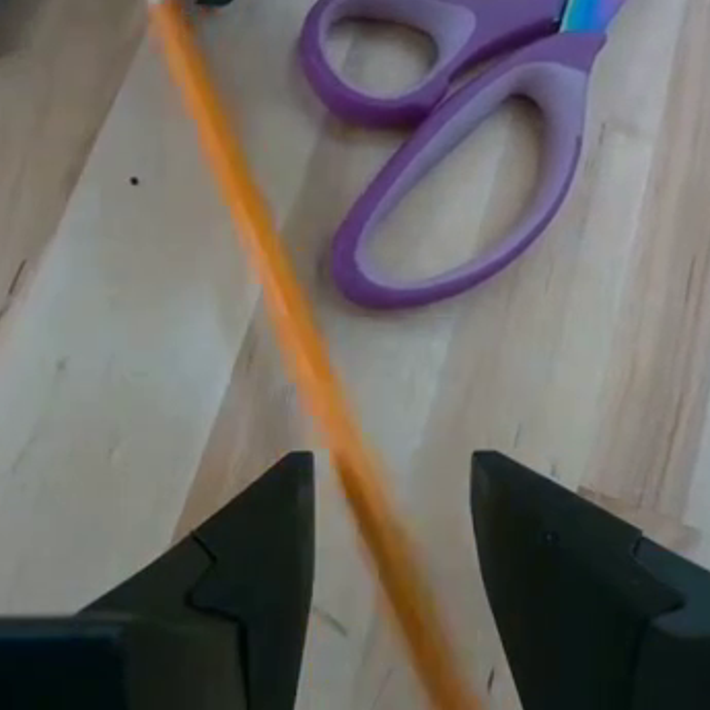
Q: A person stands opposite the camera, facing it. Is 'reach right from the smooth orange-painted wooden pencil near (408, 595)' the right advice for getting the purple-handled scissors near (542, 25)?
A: no
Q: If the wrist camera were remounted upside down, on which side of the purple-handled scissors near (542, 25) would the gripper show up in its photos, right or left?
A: right
